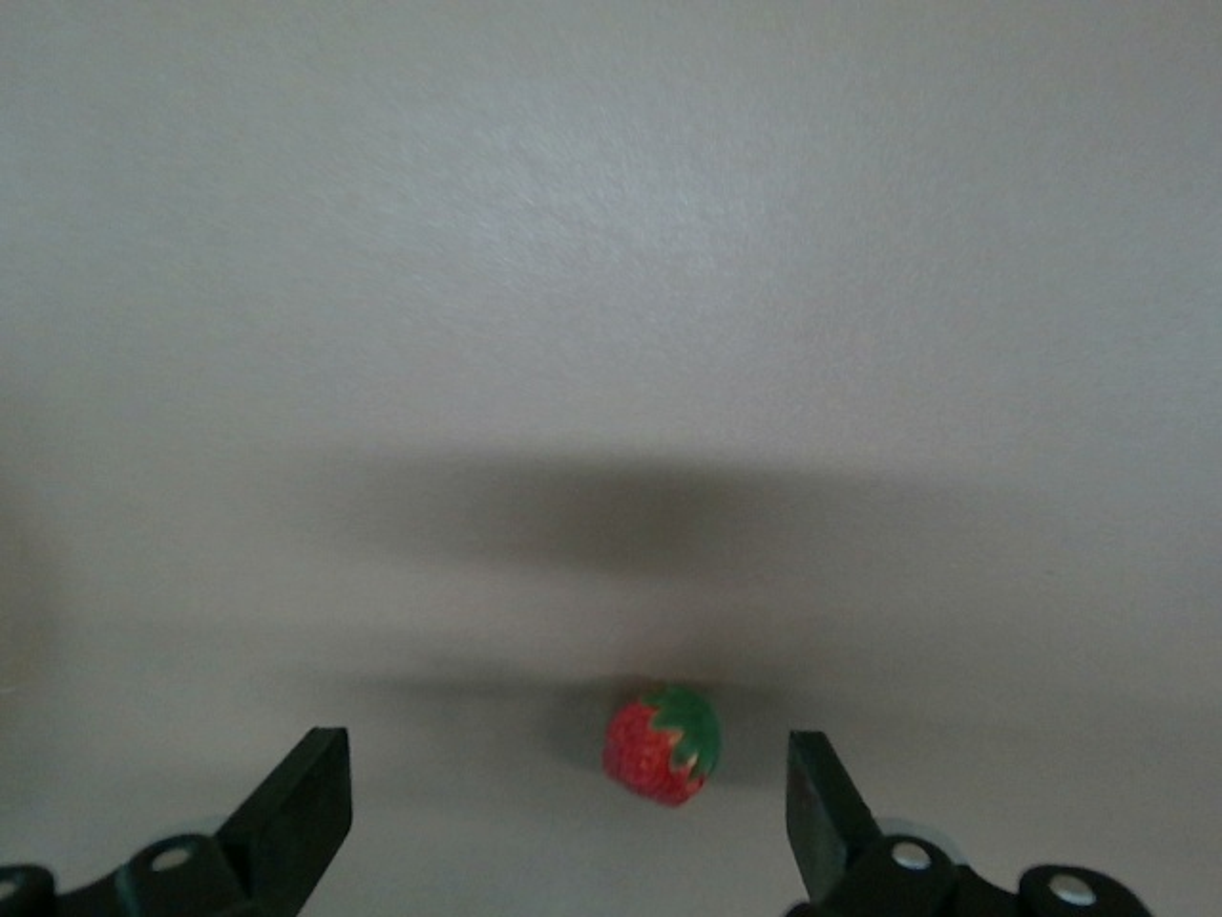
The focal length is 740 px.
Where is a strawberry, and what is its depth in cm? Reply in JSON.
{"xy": [663, 740], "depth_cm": 20.0}
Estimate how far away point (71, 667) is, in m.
0.224
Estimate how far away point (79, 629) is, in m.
0.222
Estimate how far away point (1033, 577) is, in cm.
21.7
